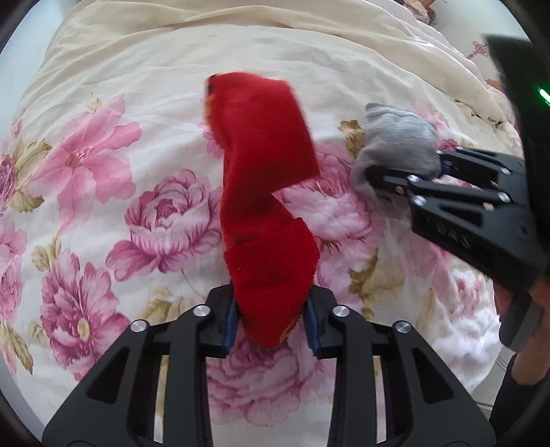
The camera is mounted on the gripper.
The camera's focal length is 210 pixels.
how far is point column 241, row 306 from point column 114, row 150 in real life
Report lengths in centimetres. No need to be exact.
roughly 14 centimetres
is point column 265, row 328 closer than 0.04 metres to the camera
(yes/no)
no
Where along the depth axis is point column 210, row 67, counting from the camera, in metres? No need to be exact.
roughly 0.16 metres
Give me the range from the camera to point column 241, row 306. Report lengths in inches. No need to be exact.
roughly 3 inches
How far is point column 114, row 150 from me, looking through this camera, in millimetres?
roughly 121 millimetres
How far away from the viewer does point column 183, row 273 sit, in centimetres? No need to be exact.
roughly 12 centimetres
